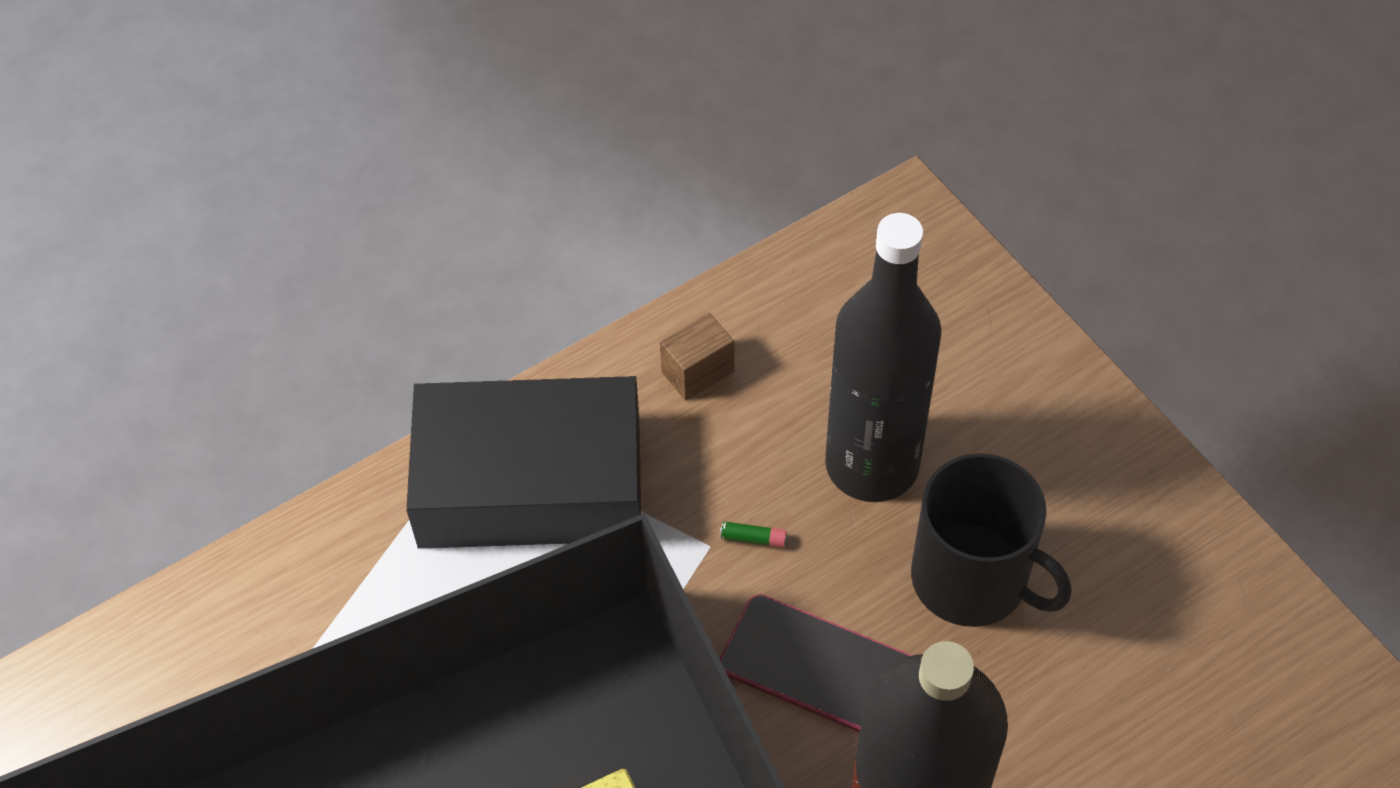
Q1. Find the distance between the mug located at 982,525 and the camera.
A1. 1.48 meters

Q2. i need the depth for the bottle located at 931,724
A2. 1.11 meters

Q3. Estimate how far from the lens the block located at 697,356 is.
A3. 1.52 meters

Q4. What depth does the camera see the battery located at 753,534 at?
A4. 1.47 meters

